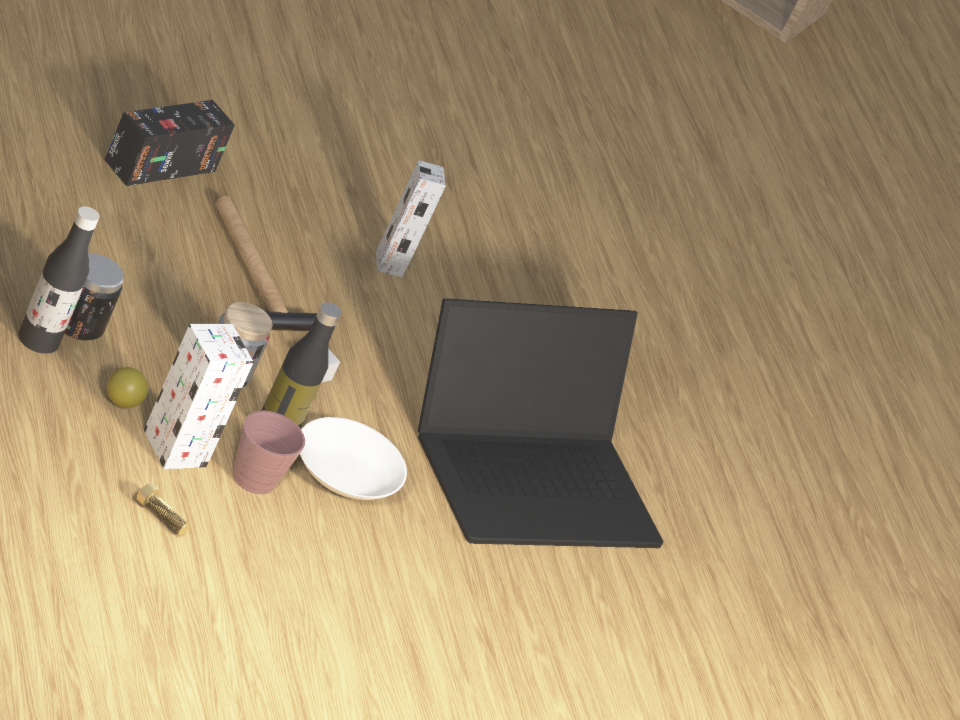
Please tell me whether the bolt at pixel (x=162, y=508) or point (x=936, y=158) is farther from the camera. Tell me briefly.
Point (x=936, y=158) is the farther one.

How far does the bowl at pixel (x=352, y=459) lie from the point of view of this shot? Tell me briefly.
I'd estimate 4.96 metres.

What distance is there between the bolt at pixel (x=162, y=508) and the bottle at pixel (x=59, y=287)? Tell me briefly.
0.35 metres or so.

